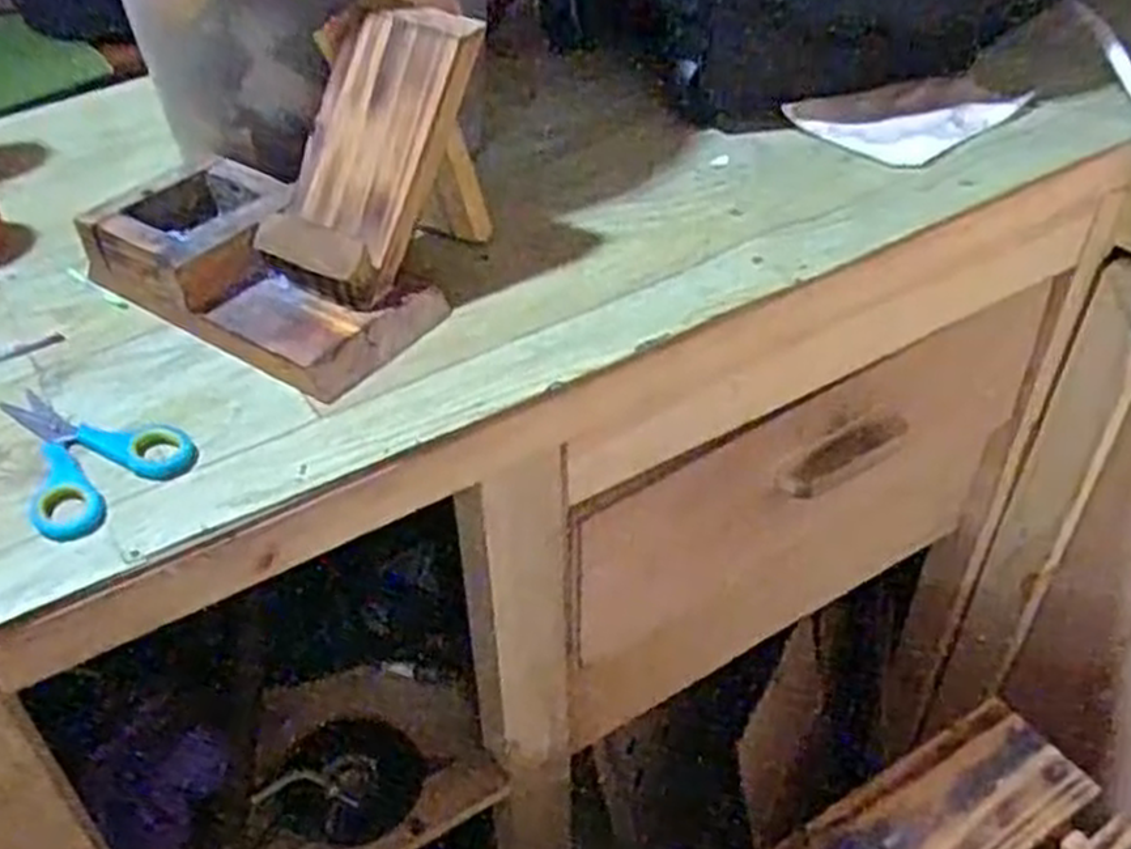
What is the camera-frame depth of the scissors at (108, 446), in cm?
50.9
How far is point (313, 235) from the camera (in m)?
0.512
